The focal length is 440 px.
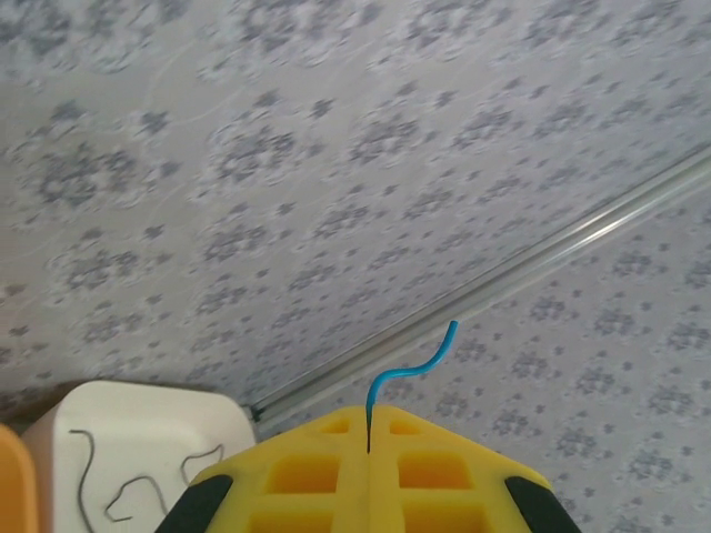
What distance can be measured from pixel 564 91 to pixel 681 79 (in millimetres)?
157

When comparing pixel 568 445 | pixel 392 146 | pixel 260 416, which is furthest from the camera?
pixel 260 416

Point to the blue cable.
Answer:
(413, 370)

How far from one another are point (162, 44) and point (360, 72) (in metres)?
0.100

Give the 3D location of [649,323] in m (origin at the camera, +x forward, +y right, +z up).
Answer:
(0.585, 0.391, -0.077)

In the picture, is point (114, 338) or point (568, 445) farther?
point (568, 445)

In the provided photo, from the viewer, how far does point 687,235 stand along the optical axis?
23.25 inches

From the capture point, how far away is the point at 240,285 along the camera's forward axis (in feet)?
1.237

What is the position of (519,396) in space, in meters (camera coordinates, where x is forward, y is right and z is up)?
(0.628, 0.229, -0.188)

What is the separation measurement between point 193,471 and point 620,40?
2.023 feet

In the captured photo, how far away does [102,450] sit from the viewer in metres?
0.450

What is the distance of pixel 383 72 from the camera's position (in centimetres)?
24.0

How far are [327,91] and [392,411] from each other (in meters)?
0.194

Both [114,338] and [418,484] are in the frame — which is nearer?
[418,484]

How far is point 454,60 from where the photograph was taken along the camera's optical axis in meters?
0.255

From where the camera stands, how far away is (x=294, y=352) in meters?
0.603

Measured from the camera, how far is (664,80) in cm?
38.2

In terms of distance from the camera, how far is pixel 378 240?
41.4 centimetres
